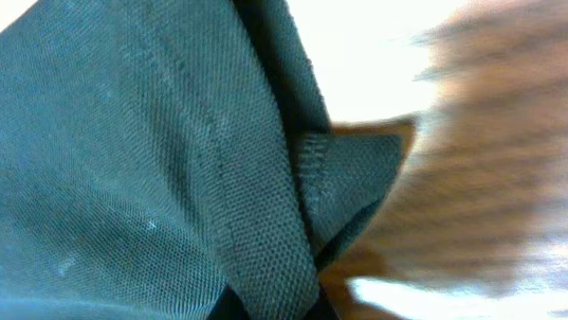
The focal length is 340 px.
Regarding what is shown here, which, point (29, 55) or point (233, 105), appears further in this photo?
point (29, 55)

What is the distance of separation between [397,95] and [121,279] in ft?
0.346

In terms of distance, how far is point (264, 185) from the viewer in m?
0.083

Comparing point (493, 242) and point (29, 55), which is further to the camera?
point (29, 55)

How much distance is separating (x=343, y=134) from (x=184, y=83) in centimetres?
4.5

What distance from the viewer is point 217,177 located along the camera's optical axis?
89 millimetres

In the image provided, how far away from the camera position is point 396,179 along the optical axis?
8.6 cm

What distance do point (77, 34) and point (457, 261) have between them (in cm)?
12.5

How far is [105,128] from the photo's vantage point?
0.109 meters

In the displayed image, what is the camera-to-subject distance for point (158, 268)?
110 mm

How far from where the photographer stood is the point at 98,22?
98 millimetres

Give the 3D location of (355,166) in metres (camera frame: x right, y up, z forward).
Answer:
(0.017, -0.002, 0.083)

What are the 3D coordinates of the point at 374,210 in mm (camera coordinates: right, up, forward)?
(23, -13, 89)

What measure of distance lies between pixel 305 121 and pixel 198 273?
0.058 m

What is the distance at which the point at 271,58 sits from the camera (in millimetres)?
86

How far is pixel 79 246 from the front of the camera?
12.3cm

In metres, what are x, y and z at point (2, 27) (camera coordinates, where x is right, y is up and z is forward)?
(-0.096, 0.045, 0.112)

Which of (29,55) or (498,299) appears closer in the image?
(498,299)

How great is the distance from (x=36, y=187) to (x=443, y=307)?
5.72 inches

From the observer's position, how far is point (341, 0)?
0.252 feet

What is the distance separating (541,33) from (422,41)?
0.021m
